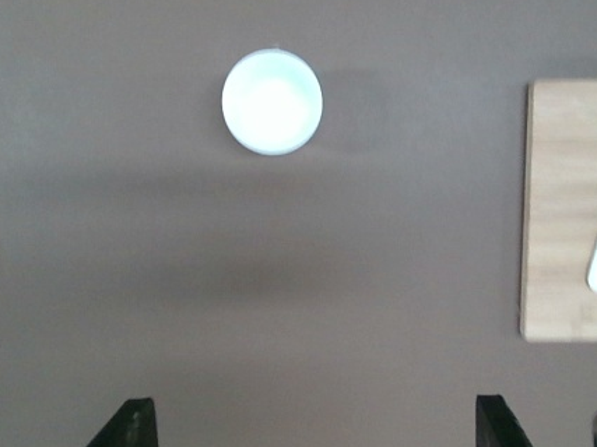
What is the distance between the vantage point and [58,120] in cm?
51.2

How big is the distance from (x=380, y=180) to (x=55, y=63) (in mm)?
313

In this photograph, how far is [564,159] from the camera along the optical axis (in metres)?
0.458

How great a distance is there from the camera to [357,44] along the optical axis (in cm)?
47.5

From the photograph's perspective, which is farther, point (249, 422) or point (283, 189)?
point (249, 422)

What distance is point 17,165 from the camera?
1.710 ft

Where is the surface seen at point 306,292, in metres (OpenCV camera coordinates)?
(0.009, 0.064, 0.511)

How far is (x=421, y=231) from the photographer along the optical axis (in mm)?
492

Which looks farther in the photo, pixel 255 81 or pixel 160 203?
pixel 160 203

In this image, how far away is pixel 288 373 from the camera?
0.524 meters

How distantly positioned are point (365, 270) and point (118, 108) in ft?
0.886

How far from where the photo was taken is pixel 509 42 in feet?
1.512

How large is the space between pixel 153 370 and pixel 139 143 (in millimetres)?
217

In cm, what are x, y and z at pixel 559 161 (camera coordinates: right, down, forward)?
(23.2, -5.5, 45.9)

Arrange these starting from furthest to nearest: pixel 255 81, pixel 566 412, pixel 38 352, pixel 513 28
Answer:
1. pixel 38 352
2. pixel 566 412
3. pixel 513 28
4. pixel 255 81

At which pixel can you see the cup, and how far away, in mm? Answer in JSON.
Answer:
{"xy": [271, 102], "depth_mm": 427}

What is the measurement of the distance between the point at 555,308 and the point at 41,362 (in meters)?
0.490

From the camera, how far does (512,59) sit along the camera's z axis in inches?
18.21
